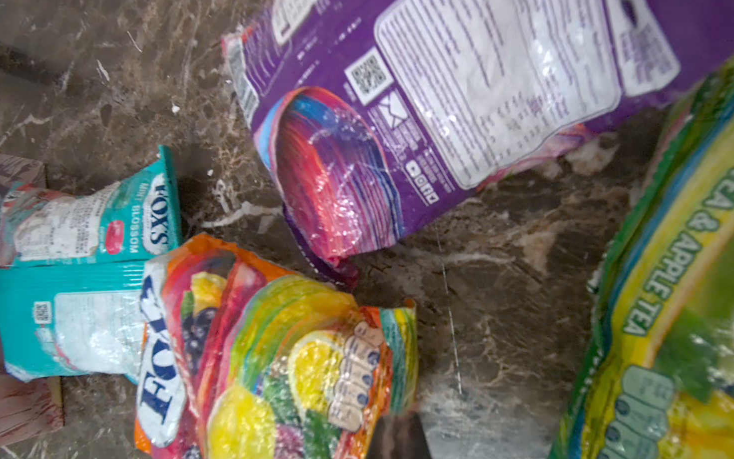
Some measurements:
Question: Is the spot at pixel (139, 8) nearer the camera than the spot at pixel (620, 347) is? Yes or no?
Answer: No.

Question: I want to know how far the spot at pixel (544, 364) is from the spot at pixel (276, 77). Roughly is fine.
Answer: 137 mm.

Question: Find the depth of the spot at pixel (544, 364). Roughly is fine.
Answer: 116 mm.

